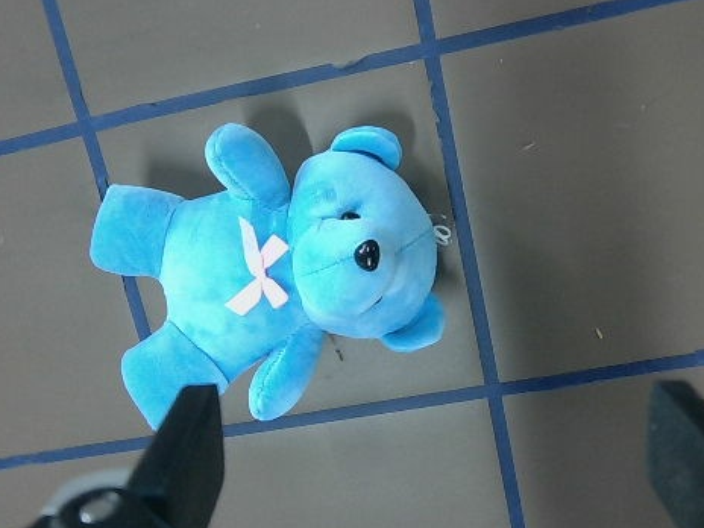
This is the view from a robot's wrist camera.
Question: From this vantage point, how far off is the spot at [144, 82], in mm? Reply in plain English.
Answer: The spot at [144, 82] is at a depth of 465 millimeters.

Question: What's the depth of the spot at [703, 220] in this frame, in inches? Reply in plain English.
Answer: Looking through the camera, the spot at [703, 220] is about 17.2 inches away.

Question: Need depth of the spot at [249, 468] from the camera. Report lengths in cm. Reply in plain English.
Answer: From where the picture was taken, the spot at [249, 468] is about 51.1 centimeters away.

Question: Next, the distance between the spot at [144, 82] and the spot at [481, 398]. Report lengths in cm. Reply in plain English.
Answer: The vector from the spot at [144, 82] to the spot at [481, 398] has a length of 30.9 centimeters.

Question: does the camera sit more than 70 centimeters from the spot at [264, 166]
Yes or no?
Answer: No.

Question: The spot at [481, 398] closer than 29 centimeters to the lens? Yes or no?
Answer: No.

